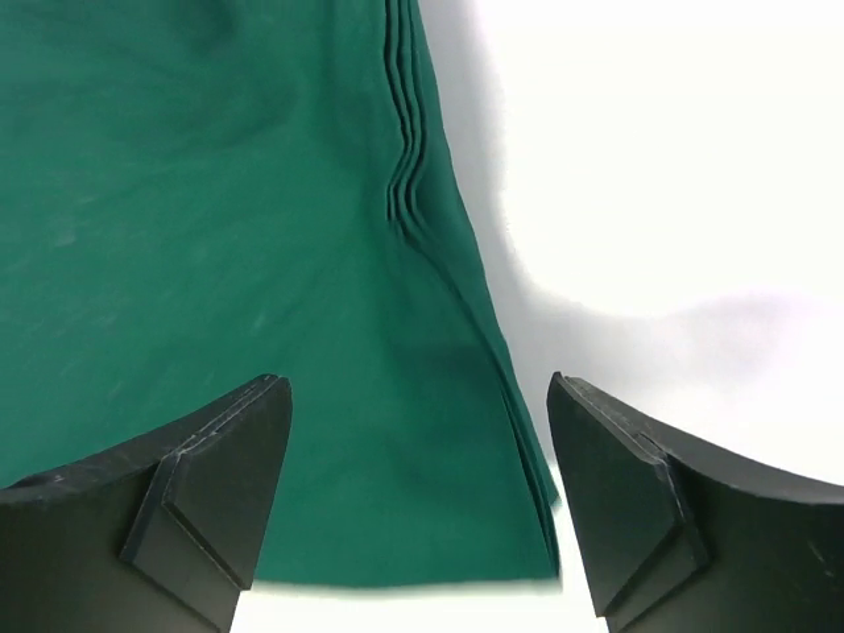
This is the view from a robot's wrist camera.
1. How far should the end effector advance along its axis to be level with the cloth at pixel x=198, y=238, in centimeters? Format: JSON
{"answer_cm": 12}
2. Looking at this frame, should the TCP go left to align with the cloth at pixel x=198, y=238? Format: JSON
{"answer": true}
